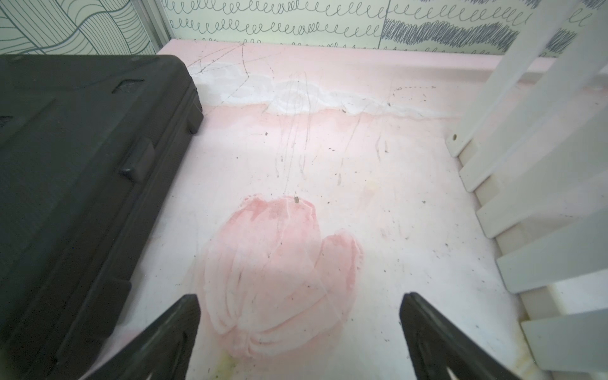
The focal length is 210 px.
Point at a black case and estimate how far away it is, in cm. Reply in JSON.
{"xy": [100, 119], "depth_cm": 14.6}
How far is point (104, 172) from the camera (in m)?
0.126
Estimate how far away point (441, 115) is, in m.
0.246
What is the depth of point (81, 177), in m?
0.118
